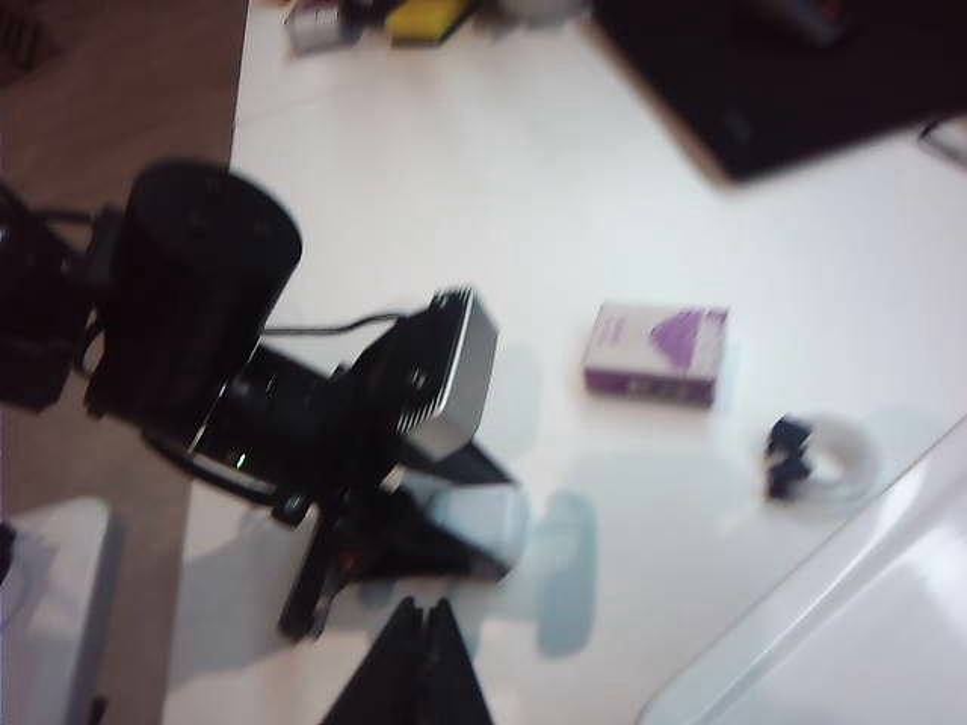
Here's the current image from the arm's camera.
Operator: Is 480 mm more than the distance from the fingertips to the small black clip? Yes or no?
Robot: Yes
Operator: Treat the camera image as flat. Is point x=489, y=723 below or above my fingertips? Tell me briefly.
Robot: In the camera image, point x=489, y=723 is below the fingertips.
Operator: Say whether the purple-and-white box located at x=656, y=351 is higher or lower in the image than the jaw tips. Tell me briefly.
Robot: The purple-and-white box located at x=656, y=351 is higher in the image.
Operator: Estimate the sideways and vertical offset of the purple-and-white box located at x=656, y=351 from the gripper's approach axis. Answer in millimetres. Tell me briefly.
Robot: Move the gripper 96 mm right and 117 mm down.
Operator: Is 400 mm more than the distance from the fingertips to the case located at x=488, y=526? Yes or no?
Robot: Yes
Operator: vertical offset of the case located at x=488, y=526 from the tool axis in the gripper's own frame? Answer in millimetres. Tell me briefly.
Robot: Go 175 mm down.
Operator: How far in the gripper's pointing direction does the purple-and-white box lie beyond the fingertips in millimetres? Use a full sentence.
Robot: The axial distance from the jaws to the purple-and-white box is 275 mm.
